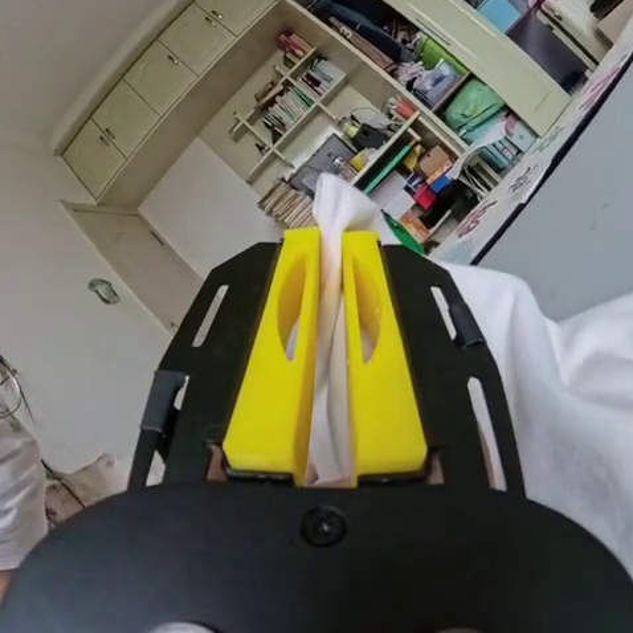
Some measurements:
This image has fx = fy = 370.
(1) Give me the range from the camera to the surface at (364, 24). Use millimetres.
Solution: The surface at (364, 24) sits about 2848 millimetres away.
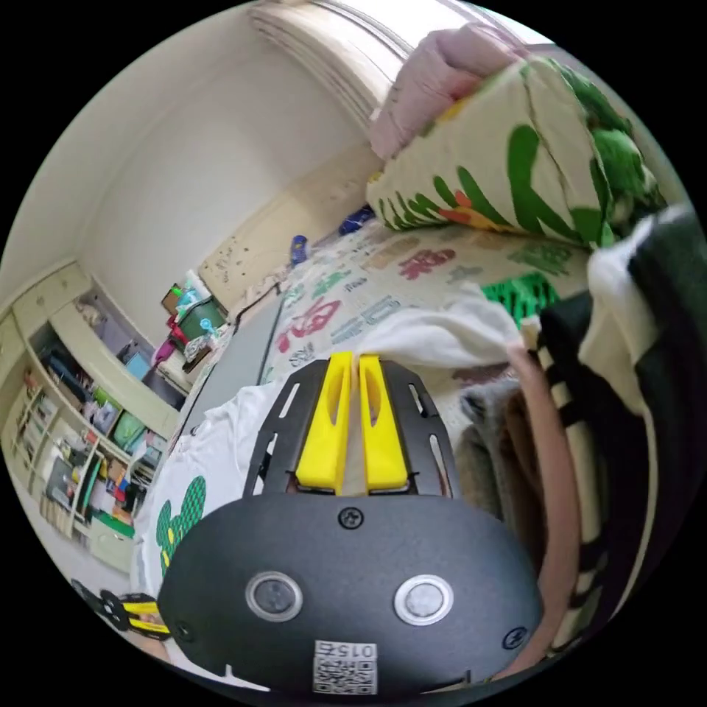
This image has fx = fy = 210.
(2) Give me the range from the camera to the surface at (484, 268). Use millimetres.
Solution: The surface at (484, 268) sits about 388 millimetres away.
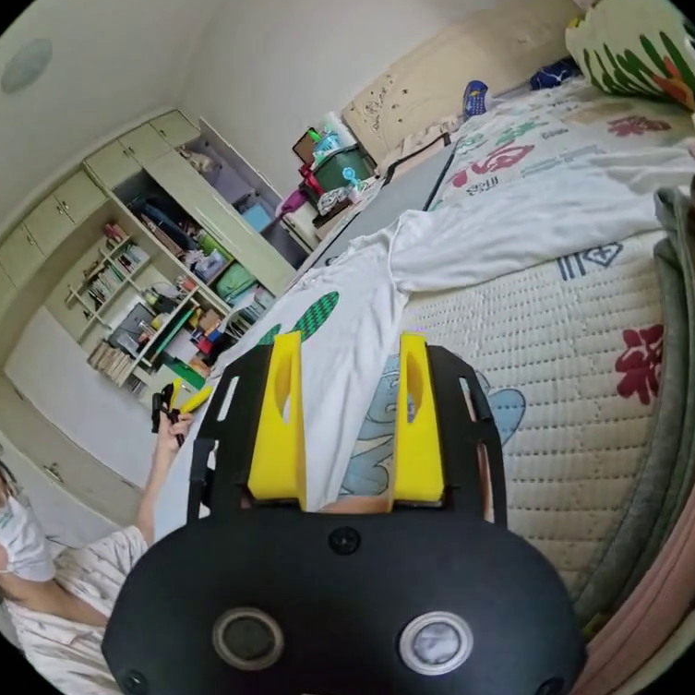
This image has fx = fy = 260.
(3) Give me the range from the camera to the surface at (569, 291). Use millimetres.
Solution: The surface at (569, 291) sits about 191 millimetres away.
